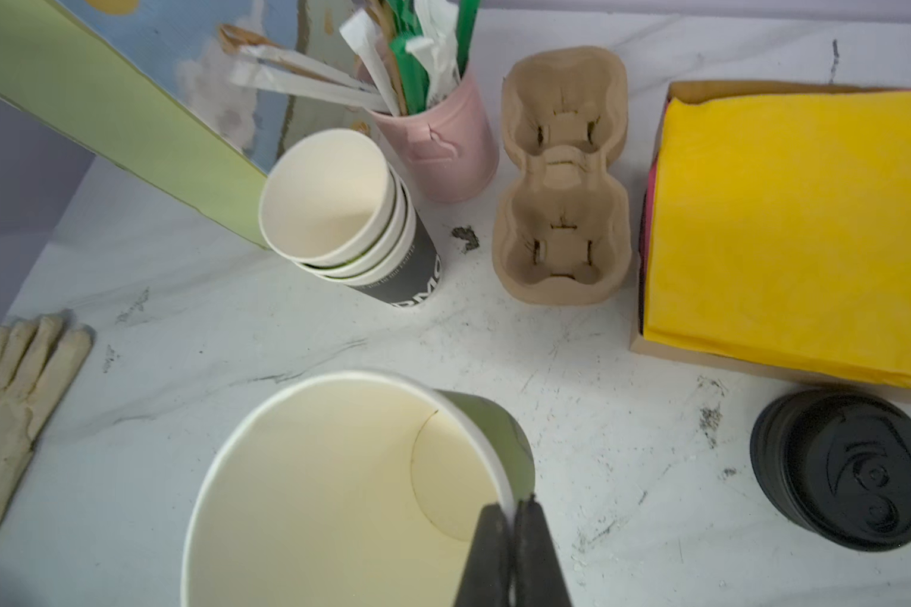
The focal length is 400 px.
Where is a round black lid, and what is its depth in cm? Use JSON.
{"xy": [861, 459], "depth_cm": 23.9}
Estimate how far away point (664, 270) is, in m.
0.289
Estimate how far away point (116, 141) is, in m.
0.264
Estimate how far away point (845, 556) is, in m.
0.269
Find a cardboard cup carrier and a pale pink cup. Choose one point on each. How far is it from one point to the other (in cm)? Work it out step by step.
Cardboard cup carrier: at (560, 248), depth ≈ 35.0 cm
Pale pink cup: at (445, 144), depth ≈ 31.9 cm
Offset across the image ≈ 12.1 cm
Depth offset = 35.0 − 31.9 = 3.1 cm
Straight-line distance = √(offset across the image² + depth offset²) = √(12.1² + 3.1²) = 12.5 cm
